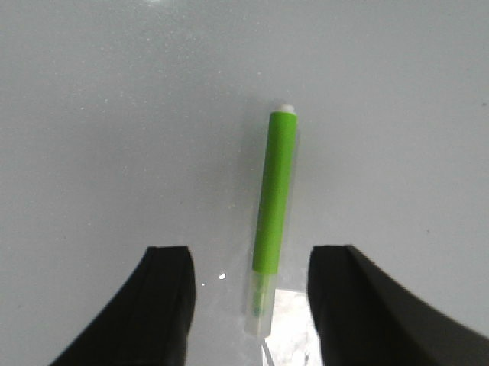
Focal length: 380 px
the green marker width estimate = 1.5 centimeters
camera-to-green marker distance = 20.7 centimeters
